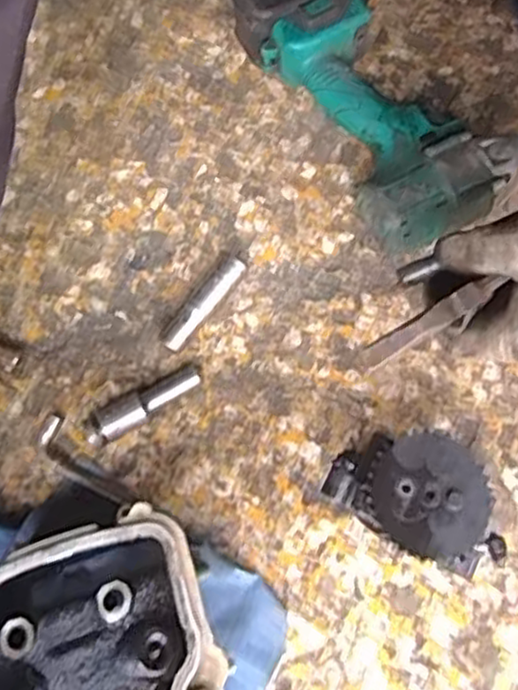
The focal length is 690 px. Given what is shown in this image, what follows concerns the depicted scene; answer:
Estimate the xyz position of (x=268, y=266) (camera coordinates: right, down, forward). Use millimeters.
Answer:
(7, -61, 505)

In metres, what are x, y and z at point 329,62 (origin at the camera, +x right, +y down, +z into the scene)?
(0.053, -0.211, 0.483)

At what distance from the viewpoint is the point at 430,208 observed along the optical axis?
17.65 inches

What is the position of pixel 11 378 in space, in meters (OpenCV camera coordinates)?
(-0.169, 0.018, 0.500)

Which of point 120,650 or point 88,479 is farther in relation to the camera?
point 88,479

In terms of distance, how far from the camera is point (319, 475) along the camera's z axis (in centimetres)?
47.0

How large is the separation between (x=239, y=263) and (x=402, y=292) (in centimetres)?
11.7

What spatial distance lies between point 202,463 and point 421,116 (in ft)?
0.924

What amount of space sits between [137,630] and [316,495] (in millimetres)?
130

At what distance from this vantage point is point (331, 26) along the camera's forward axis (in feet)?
1.550

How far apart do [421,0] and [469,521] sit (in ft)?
1.368

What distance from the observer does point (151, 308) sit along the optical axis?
504 millimetres

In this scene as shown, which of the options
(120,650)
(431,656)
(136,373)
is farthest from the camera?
(136,373)

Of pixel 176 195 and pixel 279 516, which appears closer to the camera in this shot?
pixel 279 516

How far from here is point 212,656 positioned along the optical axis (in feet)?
1.279

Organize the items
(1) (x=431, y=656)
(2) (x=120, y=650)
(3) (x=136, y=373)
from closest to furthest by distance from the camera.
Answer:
1. (2) (x=120, y=650)
2. (1) (x=431, y=656)
3. (3) (x=136, y=373)

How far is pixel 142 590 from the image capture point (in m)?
0.415

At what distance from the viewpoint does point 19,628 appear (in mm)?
417

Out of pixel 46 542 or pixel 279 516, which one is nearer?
pixel 46 542

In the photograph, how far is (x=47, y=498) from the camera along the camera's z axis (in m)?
0.482

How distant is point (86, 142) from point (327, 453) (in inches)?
11.78

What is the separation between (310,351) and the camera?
19.22 inches
